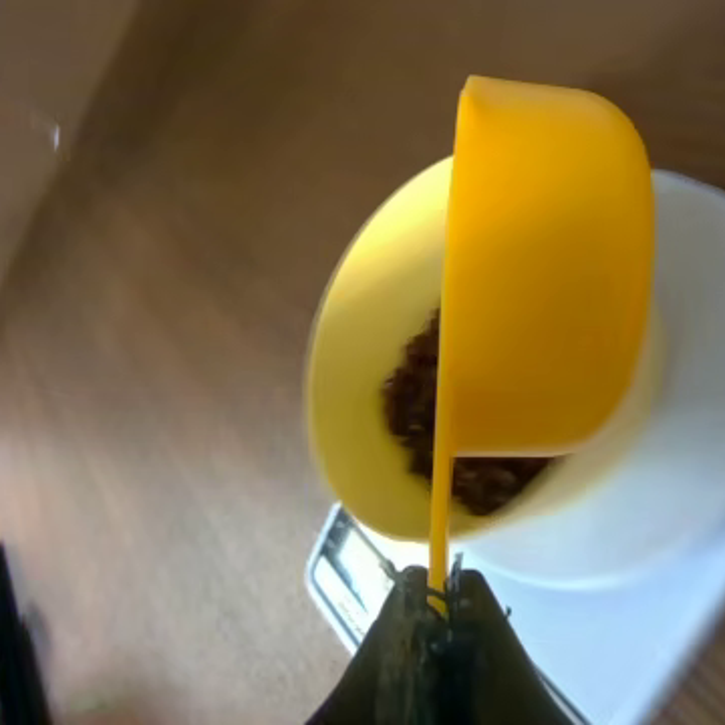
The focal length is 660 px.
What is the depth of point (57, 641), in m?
0.470
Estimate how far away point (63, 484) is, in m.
0.537
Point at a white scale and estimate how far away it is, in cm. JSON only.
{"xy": [621, 597], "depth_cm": 19.7}
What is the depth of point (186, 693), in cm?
35.7
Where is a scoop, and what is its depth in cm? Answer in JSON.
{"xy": [548, 250], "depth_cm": 10.3}
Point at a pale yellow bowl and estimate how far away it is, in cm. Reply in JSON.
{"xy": [379, 305], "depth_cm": 23.0}
